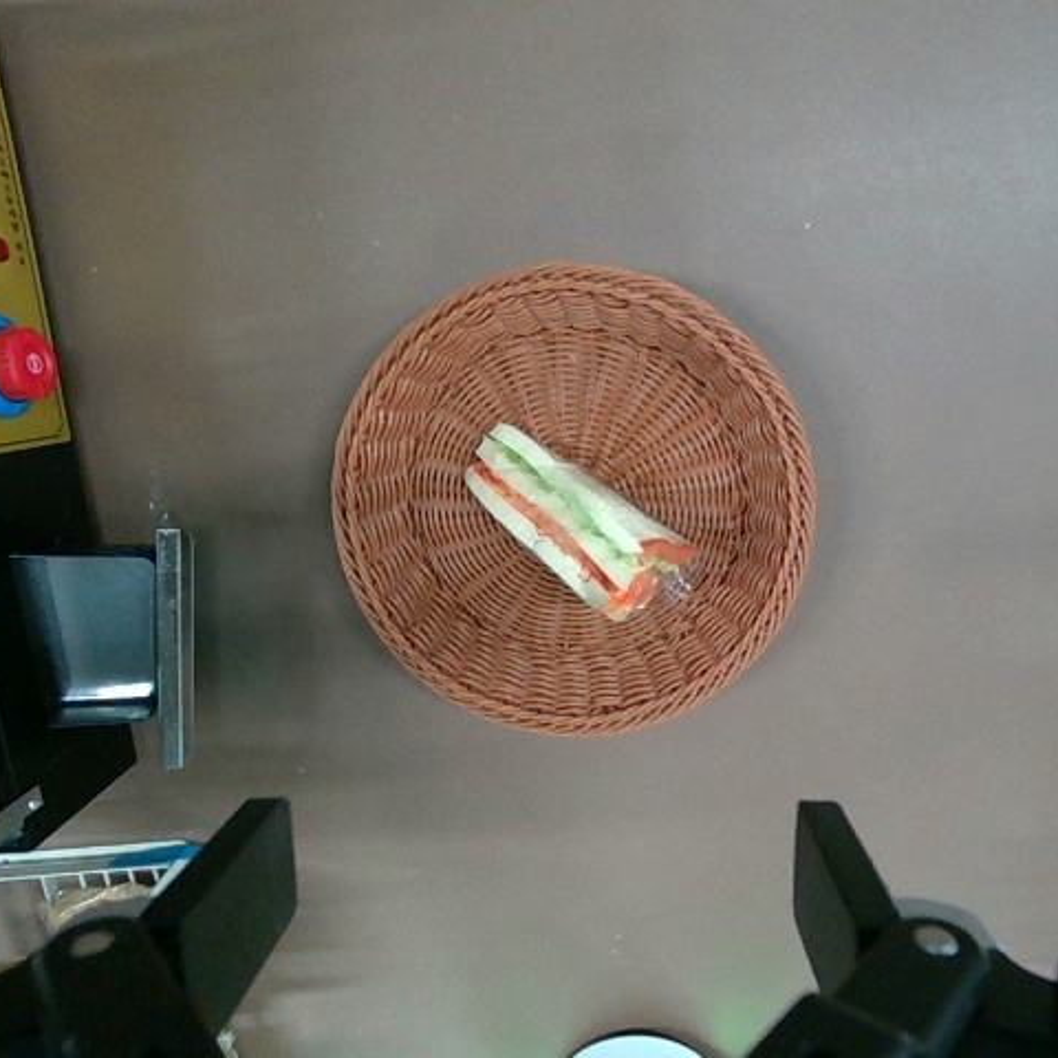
> If only a small patch of counter is free, is the basket near [433, 598] the better one to put there rather than the sandwich?
Options: yes | no
no
> If the camera can't move and both are equally far away, which of the sandwich or the basket near [433, 598] would need a more telephoto setting to fill the picture?
Options: the sandwich | the basket
the sandwich
